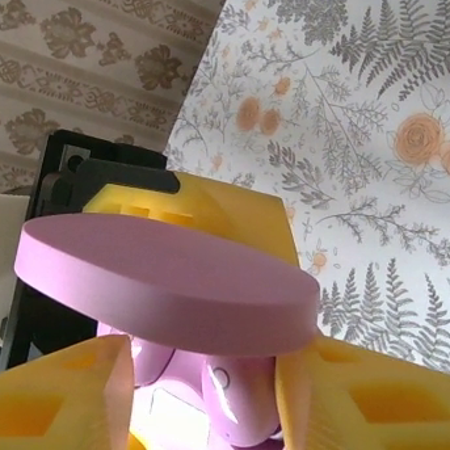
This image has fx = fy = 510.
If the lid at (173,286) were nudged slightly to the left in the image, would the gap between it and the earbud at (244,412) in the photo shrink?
No
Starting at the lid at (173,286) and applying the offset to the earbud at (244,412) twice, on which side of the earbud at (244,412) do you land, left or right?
Right
